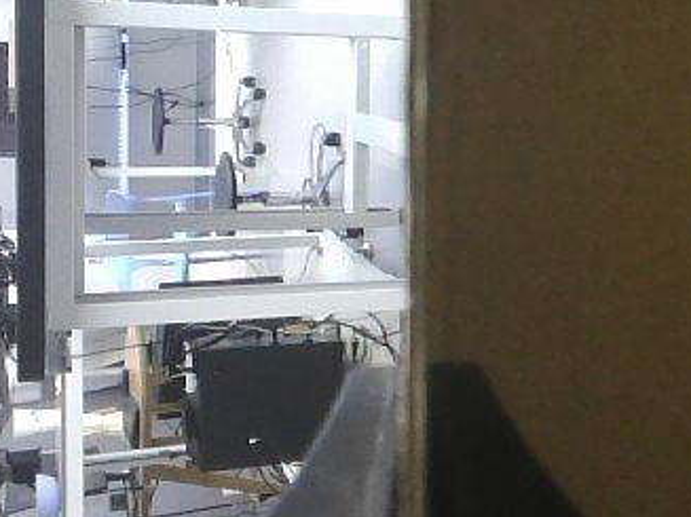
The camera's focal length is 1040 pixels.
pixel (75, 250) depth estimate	1.92 m
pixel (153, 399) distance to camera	3.64 m
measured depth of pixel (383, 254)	3.24 m
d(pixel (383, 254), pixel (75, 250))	1.45 m
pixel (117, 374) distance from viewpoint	3.94 m
